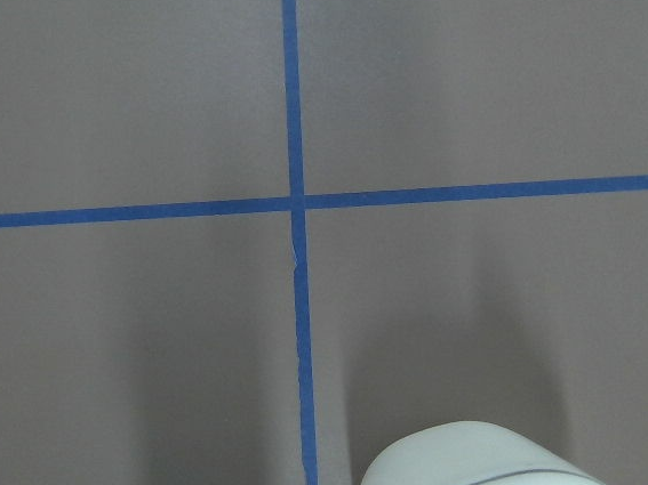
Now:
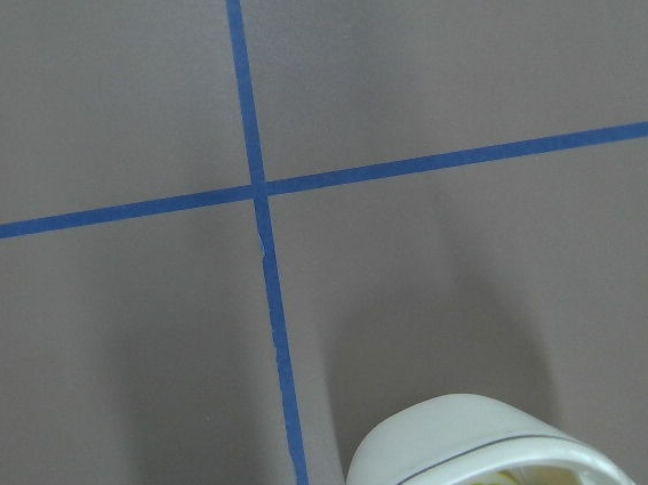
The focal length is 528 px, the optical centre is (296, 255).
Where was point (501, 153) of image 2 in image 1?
[537, 189]
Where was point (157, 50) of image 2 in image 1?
[211, 59]
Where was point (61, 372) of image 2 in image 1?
[88, 360]
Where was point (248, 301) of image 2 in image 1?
[276, 310]
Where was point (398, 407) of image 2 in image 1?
[413, 428]
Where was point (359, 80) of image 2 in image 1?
[404, 105]
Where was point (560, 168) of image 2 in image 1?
[594, 209]
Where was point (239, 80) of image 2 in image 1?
[288, 95]
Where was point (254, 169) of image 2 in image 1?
[294, 182]
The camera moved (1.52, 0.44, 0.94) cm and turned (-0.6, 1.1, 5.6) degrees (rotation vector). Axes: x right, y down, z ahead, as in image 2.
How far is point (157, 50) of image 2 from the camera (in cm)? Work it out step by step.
Match in image 1: (211, 59)
Lens distortion: small
With the camera's turn undone = (211, 59) rotated by (0.6, -1.1, -5.6) degrees = (181, 62)
Parallax in x = 181 - 157 = 24 px
Pixels from centre = 181 - 296 = -115 px
Depth = (focal length * move right - pixels from centre * move ahead) / parallax = (528 * 1.52 - (-115) * 0.94) / 24 = (802.56 - (-108.1)) / 24 = 910.66 / 24 = 37.9 cm
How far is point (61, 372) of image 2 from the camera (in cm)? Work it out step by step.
Match in image 1: (88, 360)
Lens distortion: small
With the camera's turn undone = (88, 360) rotated by (0.6, -1.1, -5.6) degrees = (88, 375)
Parallax in x = 88 - 61 = 27 px
Pixels from centre = 88 - 296 = -208 px
Depth = (focal length * move right - pixels from centre * move ahead) / parallax = (528 * 1.52 - (-208) * 0.94) / 27 = (802.56 - (-195.52)) / 27 = 998.08 / 27 = 37.0 cm
